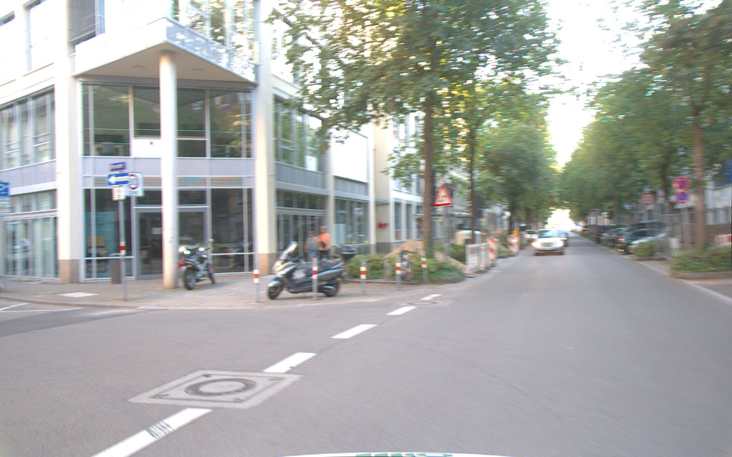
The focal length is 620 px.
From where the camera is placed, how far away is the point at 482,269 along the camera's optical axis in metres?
23.8

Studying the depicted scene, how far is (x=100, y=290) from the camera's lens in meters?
18.0

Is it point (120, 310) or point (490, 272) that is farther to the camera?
point (490, 272)

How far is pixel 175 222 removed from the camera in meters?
18.0

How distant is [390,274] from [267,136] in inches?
266

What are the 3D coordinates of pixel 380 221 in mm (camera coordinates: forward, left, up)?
(38666, -553, 224)

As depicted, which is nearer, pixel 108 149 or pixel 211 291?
pixel 211 291

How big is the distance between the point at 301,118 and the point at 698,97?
651 inches

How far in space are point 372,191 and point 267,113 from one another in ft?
42.7

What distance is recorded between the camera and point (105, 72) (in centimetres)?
2032

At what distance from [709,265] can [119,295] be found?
17441 millimetres

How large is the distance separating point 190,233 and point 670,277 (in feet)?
51.6

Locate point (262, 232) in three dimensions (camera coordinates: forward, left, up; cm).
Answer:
(2216, 396, -25)

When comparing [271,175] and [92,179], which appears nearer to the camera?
[92,179]

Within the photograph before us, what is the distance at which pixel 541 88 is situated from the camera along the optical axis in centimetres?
2689

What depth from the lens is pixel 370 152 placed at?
34405 mm

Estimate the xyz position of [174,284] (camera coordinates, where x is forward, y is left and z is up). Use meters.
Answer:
(17.94, 5.77, -1.67)

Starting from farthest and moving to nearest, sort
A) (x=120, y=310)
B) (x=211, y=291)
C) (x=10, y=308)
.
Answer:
(x=211, y=291) > (x=10, y=308) > (x=120, y=310)

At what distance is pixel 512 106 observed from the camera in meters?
27.2

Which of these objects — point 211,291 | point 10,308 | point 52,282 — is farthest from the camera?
point 52,282

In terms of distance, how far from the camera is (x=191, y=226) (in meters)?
21.5

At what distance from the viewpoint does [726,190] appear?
128 ft

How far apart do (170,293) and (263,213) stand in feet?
20.2
